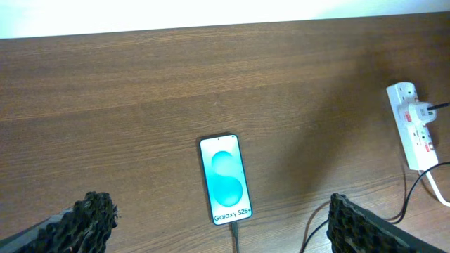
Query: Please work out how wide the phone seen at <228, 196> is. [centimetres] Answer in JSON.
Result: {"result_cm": 7.4}
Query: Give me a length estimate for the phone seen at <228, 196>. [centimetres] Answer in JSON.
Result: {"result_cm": 15.7}
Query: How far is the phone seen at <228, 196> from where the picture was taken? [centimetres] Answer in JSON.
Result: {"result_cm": 42.0}
